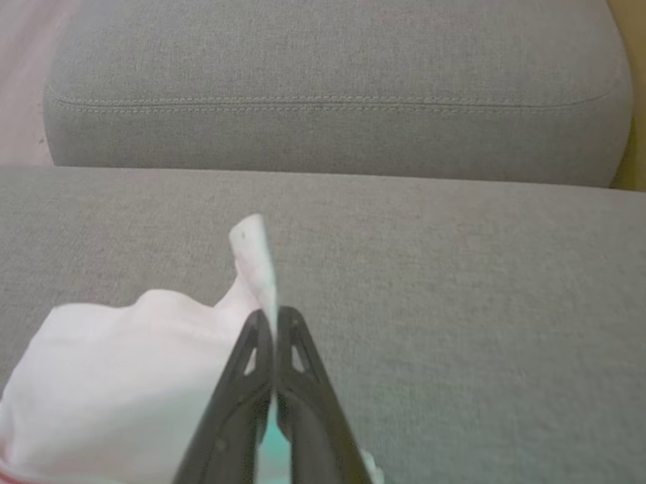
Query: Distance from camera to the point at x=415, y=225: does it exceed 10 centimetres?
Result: Yes.
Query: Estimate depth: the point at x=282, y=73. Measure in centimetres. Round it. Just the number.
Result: 36
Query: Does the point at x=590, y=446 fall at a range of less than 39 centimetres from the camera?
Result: Yes.
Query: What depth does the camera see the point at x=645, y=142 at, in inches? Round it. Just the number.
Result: 16
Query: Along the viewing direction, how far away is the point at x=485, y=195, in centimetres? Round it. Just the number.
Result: 26
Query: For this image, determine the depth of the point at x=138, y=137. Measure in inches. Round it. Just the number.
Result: 15
